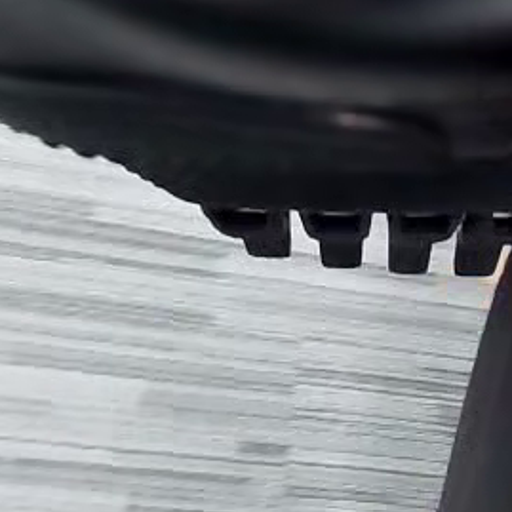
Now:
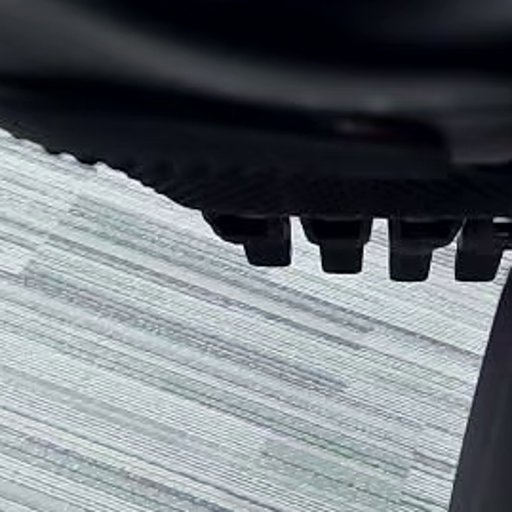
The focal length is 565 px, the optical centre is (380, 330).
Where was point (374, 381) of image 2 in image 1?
[243, 307]
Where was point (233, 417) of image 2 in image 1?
[99, 375]
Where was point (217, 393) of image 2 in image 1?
[79, 354]
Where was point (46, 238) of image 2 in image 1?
out of view
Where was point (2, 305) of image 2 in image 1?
out of view
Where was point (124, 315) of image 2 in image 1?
out of view
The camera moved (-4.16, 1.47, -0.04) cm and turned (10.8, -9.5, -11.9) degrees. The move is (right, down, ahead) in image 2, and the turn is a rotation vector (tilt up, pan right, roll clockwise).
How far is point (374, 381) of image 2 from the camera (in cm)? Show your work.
Same point in image 1: (243, 307)
Lens distortion: small
Corrected for the turn = (243, 307) rotated by (-10.8, 9.5, 11.9) degrees = (335, 395)
Parallax in x = 335 - 374 = -39 px
Pixels from centre = 335 - 380 = -45 px
Depth = (focal length * move right - pixels from centre * move ahead) / parallax = (565 * (-4.16) - (-45) * (-0.04)) / (-39) = (-2350.4 - 1.8) / (-39) = -2352.2 / (-39) = 60.3 cm
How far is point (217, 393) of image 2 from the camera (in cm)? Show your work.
Same point in image 1: (79, 354)
Lens distortion: small
Corrected for the turn = (79, 354) rotated by (-10.8, 9.5, 11.9) degrees = (177, 406)
Parallax in x = 177 - 217 = -40 px
Pixels from centre = 177 - 380 = -203 px
Depth = (focal length * move right - pixels from centre * move ahead) / parallax = (565 * (-4.16) - (-203) * (-0.04)) / (-40) = (-2350.4 - 8.12) / (-40) = -2358.52 / (-40) = 59.0 cm
